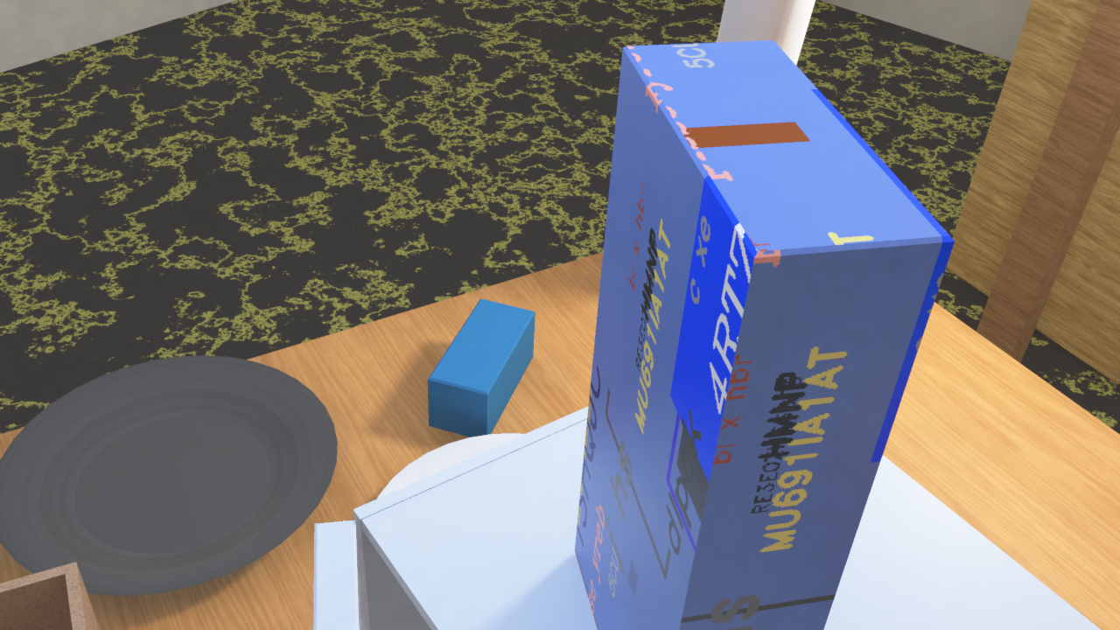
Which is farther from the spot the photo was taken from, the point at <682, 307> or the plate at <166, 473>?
the plate at <166, 473>
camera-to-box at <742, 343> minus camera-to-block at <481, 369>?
-55.6 cm
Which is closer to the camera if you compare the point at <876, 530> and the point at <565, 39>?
the point at <876, 530>
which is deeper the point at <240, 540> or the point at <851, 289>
the point at <240, 540>
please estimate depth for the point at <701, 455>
22.0 cm
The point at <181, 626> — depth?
62.6 cm
